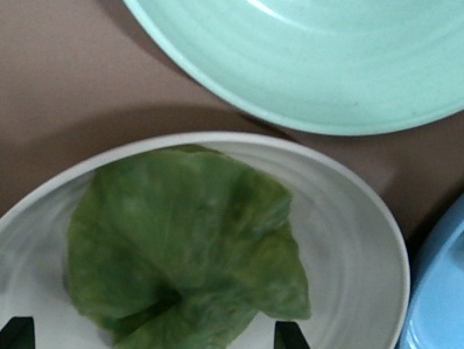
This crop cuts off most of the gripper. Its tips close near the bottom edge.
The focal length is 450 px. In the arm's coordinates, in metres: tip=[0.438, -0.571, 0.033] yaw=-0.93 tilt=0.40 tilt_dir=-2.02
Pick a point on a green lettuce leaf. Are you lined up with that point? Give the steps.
Green lettuce leaf: at (180, 264)
Going straight down, the gripper lands at: (147, 306)
Offset right in the image ≈ 0.013 m
Offset up in the image ≈ 0.026 m
Image right, in the arm's axes = (cos(yaw), sin(yaw)) = (cos(-0.93), sin(-0.93)) = (0.598, -0.802)
Image up, in the arm's axes = (-sin(yaw), cos(yaw)) = (0.802, 0.598)
Move = offset right * image right + offset up * image up = 0.013 * (0.598, -0.802) + 0.026 * (0.802, 0.598) = (0.029, 0.005) m
New position = tip + move = (0.438, -0.571) + (0.029, 0.005) = (0.467, -0.566) m
Length of the move = sqrt(0.029^2 + 0.005^2) = 0.029 m
Lined up (within 0.02 m)? 0.029 >= 0.02, so no
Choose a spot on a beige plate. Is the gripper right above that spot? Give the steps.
Beige plate: at (344, 242)
Going straight down, the gripper lands at: (147, 306)
Offset right in the image ≈ 0.092 m
Offset up in the image ≈ 0.011 m
Image right, in the arm's axes = (cos(yaw), sin(yaw)) = (cos(-0.93), sin(-0.93)) = (0.598, -0.802)
Image up, in the arm's axes = (-sin(yaw), cos(yaw)) = (0.802, 0.598)
Move = offset right * image right + offset up * image up = 0.092 * (0.598, -0.802) + 0.011 * (0.802, 0.598) = (0.064, -0.067) m
New position = tip + move = (0.438, -0.571) + (0.064, -0.067) = (0.502, -0.638) m
Length of the move = sqrt(0.064^2 + (-0.067)^2) = 0.093 m
Lined up (within 0.02 m)? 0.093 >= 0.02, so no
